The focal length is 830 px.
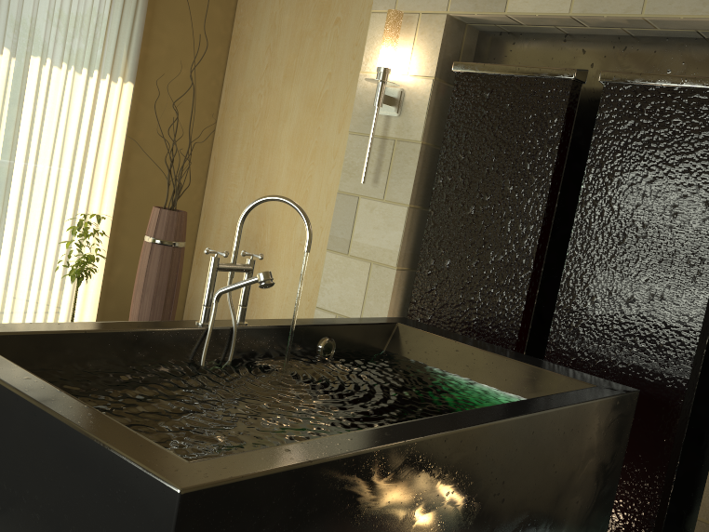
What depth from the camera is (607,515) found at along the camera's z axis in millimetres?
3037

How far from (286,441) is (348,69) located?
3.06m

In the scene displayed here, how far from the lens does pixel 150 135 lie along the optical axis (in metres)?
4.98

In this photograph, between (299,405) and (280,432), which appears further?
(299,405)

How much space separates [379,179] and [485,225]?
0.64m

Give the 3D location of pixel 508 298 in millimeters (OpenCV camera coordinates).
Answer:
(678, 141, 3667)

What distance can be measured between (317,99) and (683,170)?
7.40 ft

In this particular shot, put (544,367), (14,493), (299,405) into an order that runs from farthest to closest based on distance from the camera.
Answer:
(544,367) → (299,405) → (14,493)

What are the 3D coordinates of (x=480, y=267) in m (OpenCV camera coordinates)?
(0.57, 0.01, 3.76)

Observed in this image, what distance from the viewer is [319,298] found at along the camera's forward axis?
4.32 metres

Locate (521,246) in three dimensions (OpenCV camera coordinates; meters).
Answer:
(0.73, -0.09, 3.64)

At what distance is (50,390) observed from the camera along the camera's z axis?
172 cm

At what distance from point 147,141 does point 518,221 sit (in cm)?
245

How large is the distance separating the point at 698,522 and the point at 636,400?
551 mm

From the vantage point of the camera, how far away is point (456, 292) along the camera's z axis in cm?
383

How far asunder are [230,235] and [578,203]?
2457 mm

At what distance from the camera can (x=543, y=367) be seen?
10.2 ft

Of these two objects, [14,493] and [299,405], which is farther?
[299,405]

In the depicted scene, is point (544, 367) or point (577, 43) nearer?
point (544, 367)

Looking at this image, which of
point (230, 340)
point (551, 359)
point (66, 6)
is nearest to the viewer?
point (230, 340)

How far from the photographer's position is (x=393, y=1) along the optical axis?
161 inches

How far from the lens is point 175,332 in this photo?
2549 mm

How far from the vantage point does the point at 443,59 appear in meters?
3.95
